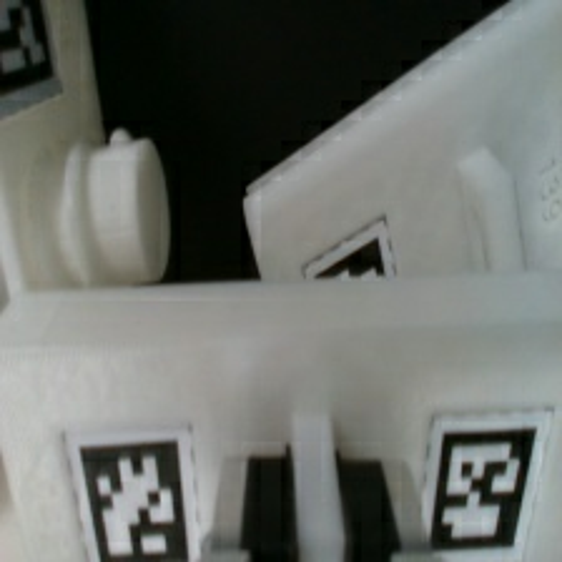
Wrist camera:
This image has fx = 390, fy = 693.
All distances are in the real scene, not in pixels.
Distance (the point at (x=181, y=134), the point at (x=462, y=46)) = 8.1 cm
the point at (x=267, y=442) distance to camera = 7.5 cm
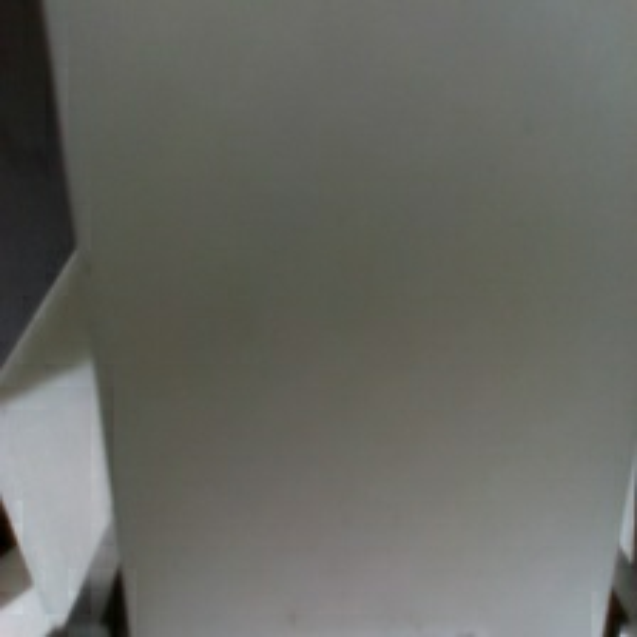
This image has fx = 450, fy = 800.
Distance (the point at (x=9, y=336), the point at (x=32, y=200)) = 3.5 cm
the point at (x=44, y=132) distance to camera = 19.3 cm
